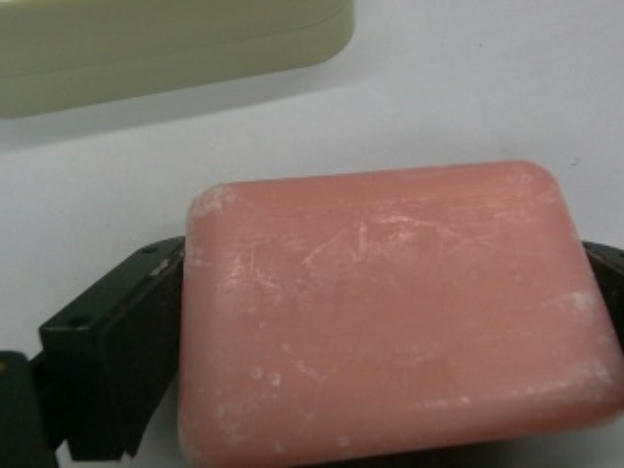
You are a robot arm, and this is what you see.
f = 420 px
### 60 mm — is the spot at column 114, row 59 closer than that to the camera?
Nope.

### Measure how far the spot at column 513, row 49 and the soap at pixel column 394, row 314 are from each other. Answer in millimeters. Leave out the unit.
113

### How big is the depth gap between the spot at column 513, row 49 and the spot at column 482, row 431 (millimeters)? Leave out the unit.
73

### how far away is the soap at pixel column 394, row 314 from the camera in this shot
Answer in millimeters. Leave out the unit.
66

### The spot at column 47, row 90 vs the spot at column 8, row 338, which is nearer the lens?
spot at column 8, row 338

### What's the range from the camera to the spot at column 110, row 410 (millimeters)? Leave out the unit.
63

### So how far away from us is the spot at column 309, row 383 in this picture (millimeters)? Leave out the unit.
62

